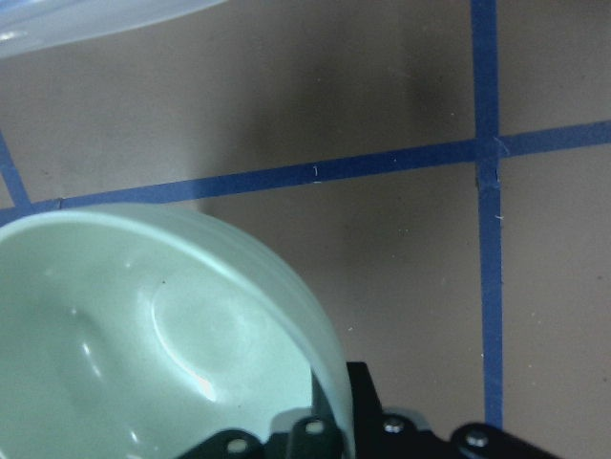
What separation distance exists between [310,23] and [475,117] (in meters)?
0.082

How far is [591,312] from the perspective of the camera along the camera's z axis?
0.729ft

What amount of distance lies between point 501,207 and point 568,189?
0.030m

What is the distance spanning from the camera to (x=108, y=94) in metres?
0.210

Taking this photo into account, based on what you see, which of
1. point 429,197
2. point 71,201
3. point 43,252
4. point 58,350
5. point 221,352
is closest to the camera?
point 43,252

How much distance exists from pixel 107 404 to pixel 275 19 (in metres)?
0.174

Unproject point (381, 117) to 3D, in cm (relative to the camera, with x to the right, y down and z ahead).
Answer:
(3.3, -5.0, 20.0)

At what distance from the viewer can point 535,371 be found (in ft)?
0.783

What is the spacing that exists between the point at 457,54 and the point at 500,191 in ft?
0.213

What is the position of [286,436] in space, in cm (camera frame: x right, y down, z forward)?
(-0.5, 5.4, 11.5)

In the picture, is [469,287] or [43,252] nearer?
[43,252]

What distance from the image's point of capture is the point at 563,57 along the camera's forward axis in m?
0.182

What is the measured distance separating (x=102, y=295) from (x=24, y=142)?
0.109m

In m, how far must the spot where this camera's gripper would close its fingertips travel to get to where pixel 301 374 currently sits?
0.019

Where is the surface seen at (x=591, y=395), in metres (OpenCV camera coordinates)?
(0.154, 0.090, 0.240)

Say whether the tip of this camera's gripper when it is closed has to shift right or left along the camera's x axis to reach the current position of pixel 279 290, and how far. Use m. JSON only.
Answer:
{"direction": "left", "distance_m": 0.020}

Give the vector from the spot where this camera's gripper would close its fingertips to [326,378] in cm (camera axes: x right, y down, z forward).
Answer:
(-0.6, -1.6, -3.4)

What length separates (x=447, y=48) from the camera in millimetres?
186

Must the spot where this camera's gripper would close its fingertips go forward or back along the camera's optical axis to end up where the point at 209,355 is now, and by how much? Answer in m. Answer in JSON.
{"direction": "forward", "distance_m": 0.030}

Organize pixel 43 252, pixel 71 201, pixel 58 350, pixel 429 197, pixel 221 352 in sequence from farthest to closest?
1. pixel 71 201
2. pixel 429 197
3. pixel 221 352
4. pixel 58 350
5. pixel 43 252

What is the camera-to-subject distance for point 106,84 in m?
0.209

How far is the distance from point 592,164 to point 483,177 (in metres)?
0.047

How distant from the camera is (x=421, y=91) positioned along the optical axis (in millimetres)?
194

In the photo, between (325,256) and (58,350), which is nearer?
(58,350)

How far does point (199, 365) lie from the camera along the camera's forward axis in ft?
0.629

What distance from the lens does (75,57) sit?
0.674ft
